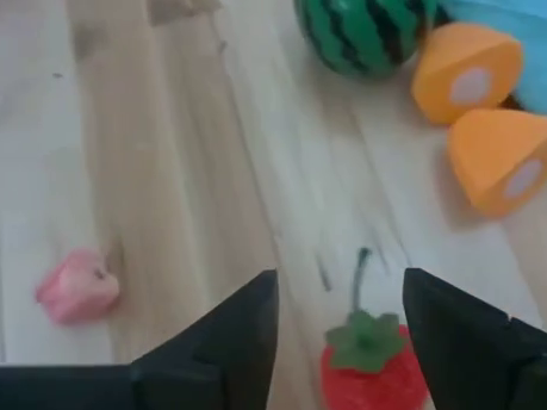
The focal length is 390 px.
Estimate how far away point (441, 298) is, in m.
0.084
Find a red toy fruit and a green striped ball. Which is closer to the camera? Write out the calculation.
Red toy fruit: at (373, 381), depth ~ 12.2 cm
Green striped ball: at (364, 33), depth ~ 15.6 cm
Depths: 12.2 < 15.6
Closer: red toy fruit
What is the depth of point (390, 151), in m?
0.183
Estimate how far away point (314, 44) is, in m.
0.172
